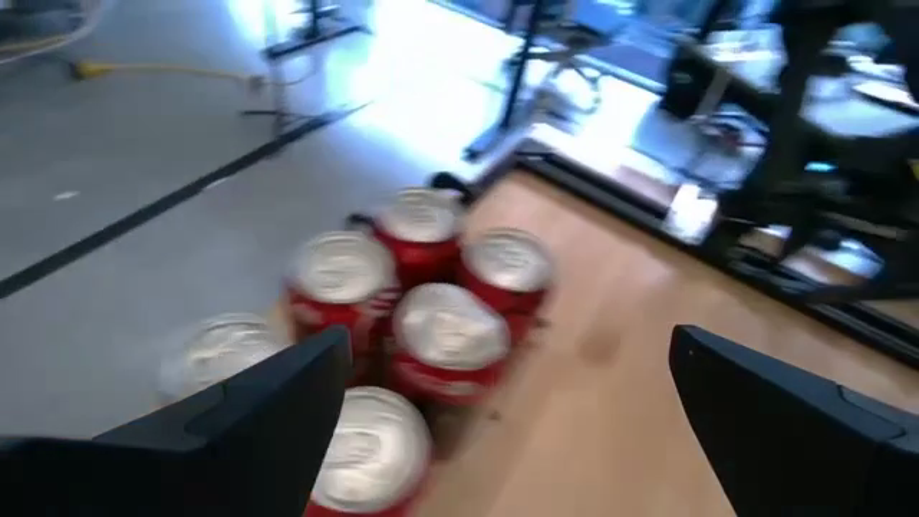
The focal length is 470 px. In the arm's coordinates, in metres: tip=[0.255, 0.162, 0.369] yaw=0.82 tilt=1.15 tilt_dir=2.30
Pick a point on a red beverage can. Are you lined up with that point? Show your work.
Red beverage can: pixel (342, 292)
Spot straight below the gripper: below the image
Error right in the image ≈ -0.058 m
Error up in the image ≈ 0.103 m
Image right, in the arm's axes = (cos(yaw), sin(yaw)) = (cos(0.82), sin(0.82)) = (0.682, 0.731)
Image up, in the arm's axes = (-sin(yaw), cos(yaw)) = (-0.731, 0.682)
Move = error right × image right + error up × image up = -0.058 × (0.682, 0.731) + 0.103 × (-0.731, 0.682) = (-0.115, 0.028) m
New position = tip + move = (0.255, 0.162) + (-0.115, 0.028) = (0.140, 0.190) m
Length of the move = √((-0.115)² + 0.028²) = 0.118 m
Lined up (within 0.02 m)? 0.118 ≥ 0.02, so no
